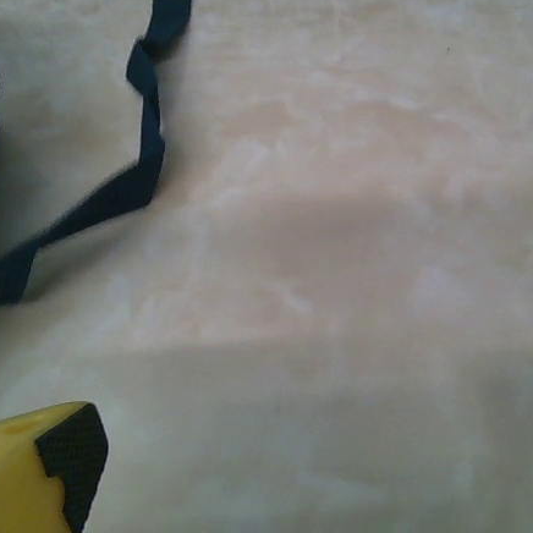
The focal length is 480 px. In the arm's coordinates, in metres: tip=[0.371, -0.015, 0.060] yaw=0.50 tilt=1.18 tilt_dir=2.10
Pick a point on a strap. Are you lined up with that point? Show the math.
Strap: at (132, 185)
Going straight down, the gripper lands at: (351, 491)
Gap right in the image ≈ -0.085 m
Gap up in the image ≈ 0.108 m
Image right, in the arm's axes = (cos(yaw), sin(yaw)) = (cos(0.50), sin(0.50)) = (0.878, 0.479)
Image up, in the arm's axes = (-sin(yaw), cos(yaw)) = (-0.479, 0.878)
Move = gap right * image right + gap up * image up = -0.085 * (0.878, 0.479) + 0.108 * (-0.479, 0.878) = (-0.126, 0.054) m
Target = tip + move = (0.371, -0.015) + (-0.126, 0.054) = (0.245, 0.039) m
Distance to move = sqrt((-0.126)^2 + 0.054^2) = 0.137 m
Lined up (within 0.02 m)? 0.137 >= 0.02, so no
